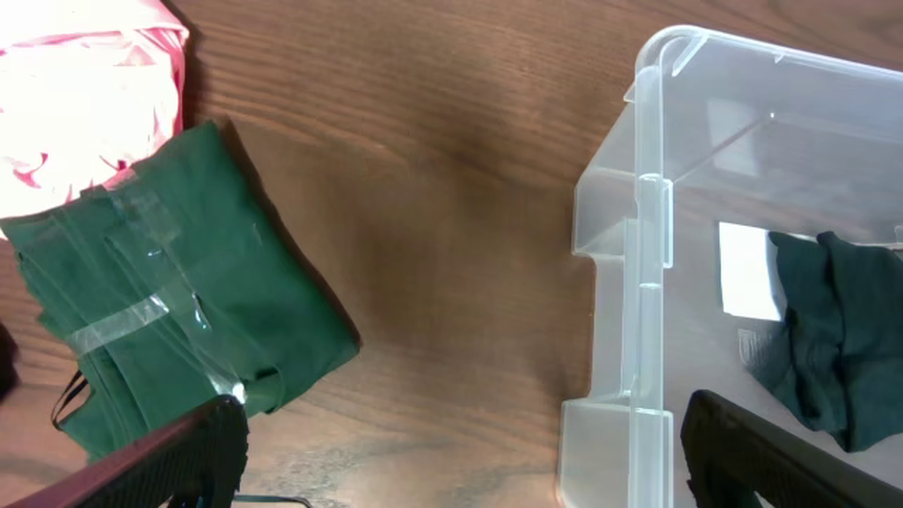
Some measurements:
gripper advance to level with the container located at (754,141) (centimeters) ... 23.0
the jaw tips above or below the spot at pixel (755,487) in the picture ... above
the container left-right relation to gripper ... right
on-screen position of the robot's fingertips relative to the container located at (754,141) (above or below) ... below
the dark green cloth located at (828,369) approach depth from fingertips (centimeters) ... 18.7
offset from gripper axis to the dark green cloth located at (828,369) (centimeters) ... right 27.0 and down 14.5
